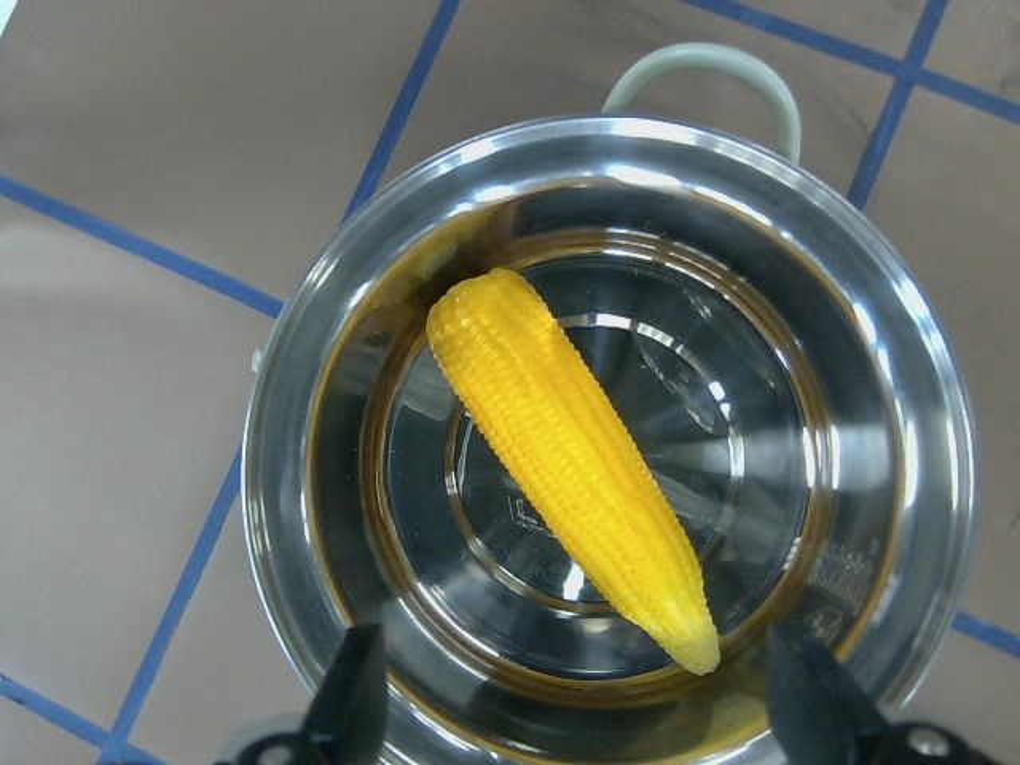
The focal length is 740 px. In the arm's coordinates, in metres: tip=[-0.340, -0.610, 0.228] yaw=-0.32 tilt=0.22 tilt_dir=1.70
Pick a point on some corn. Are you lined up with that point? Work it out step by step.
Corn: pixel (539, 407)
Going straight down, the gripper lands at: (578, 563)
Error right in the picture ~ -0.014 m
Error up in the picture ~ 0.061 m
Picture right, in the arm's axes = (cos(yaw), sin(yaw)) = (cos(-0.32), sin(-0.32)) = (0.949, -0.315)
Picture up, in the arm's axes = (-sin(yaw), cos(yaw)) = (0.315, 0.949)
Move = error right * picture right + error up * picture up = -0.014 * (0.949, -0.315) + 0.061 * (0.315, 0.949) = (0.006, 0.062) m
Goal = tip + move = (-0.340, -0.610) + (0.006, 0.062) = (-0.334, -0.548) m
Length of the move = sqrt(0.006**2 + 0.062**2) = 0.062 m
Lined up (within 0.02 m)? 0.062 >= 0.02, so no
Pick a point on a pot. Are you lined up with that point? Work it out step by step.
Pot: pixel (762, 343)
Going straight down, the gripper lands at: (578, 563)
Error right in the picture ~ 0.077 m
Error up in the picture ~ 0.088 m
Picture right, in the arm's axes = (cos(yaw), sin(yaw)) = (cos(-0.32), sin(-0.32)) = (0.949, -0.315)
Picture up, in the arm's axes = (-sin(yaw), cos(yaw)) = (0.315, 0.949)
Move = error right * picture right + error up * picture up = 0.077 * (0.949, -0.315) + 0.088 * (0.315, 0.949) = (0.101, 0.059) m
Goal = tip + move = (-0.340, -0.610) + (0.101, 0.059) = (-0.239, -0.551) m
Length of the move = sqrt(0.101**2 + 0.059**2) = 0.117 m
Lined up (within 0.02 m)? 0.117 >= 0.02, so no
